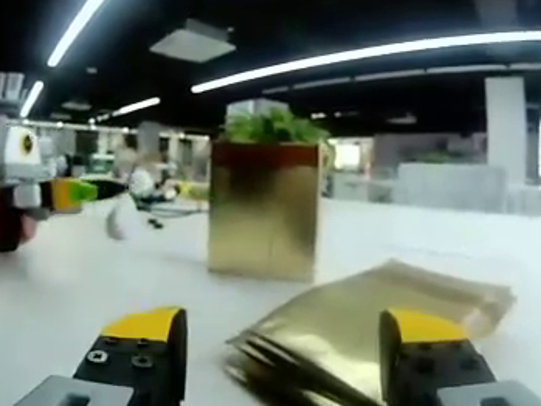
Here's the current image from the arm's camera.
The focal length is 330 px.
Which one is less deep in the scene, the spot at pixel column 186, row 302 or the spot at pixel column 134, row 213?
The spot at pixel column 186, row 302.
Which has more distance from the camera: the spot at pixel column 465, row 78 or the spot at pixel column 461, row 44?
The spot at pixel column 465, row 78.
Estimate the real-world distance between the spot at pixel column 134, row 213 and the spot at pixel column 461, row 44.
Approximately 4.50 m.
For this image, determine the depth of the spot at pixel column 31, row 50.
Approximately 3.94 m.
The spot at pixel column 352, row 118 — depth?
Approximately 5.17 m.
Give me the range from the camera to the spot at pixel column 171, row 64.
Approximately 4.83 m.
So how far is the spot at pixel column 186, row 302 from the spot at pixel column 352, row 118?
Approximately 5.30 m.
